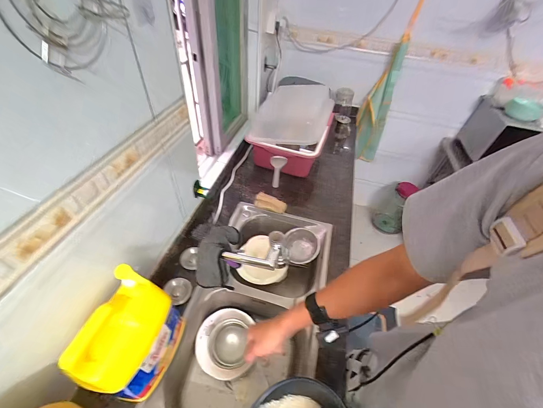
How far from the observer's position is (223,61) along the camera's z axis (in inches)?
56.55

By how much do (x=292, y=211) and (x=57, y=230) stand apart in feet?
2.666

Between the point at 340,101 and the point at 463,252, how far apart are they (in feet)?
5.936

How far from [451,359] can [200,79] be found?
45.44 inches

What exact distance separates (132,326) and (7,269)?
8.67 inches

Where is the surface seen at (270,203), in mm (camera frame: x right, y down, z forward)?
(-6, -3, 1052)

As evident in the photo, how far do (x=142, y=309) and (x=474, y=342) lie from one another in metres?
0.542

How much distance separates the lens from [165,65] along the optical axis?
57.6 centimetres

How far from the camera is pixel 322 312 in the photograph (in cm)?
49.4

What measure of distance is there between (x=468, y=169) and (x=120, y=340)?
0.636 metres

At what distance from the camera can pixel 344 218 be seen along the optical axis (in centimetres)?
104.7

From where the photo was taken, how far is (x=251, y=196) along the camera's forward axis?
113.3cm

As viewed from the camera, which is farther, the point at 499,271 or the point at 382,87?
the point at 382,87

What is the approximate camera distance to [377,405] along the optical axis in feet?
1.533

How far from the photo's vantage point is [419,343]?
0.416 m

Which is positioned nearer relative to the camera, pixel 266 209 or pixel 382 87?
pixel 266 209

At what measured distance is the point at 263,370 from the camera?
0.818 meters

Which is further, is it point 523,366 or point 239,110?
point 239,110

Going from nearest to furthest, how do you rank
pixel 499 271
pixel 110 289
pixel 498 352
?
1. pixel 498 352
2. pixel 499 271
3. pixel 110 289

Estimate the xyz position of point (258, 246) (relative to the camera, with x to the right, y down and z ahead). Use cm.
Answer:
(-5.4, 17.1, 98.5)

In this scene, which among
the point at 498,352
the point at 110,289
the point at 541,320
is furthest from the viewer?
the point at 110,289

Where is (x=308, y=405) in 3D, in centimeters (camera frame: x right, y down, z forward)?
(8.3, 44.5, 53.5)

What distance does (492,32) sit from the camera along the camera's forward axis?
1.533m
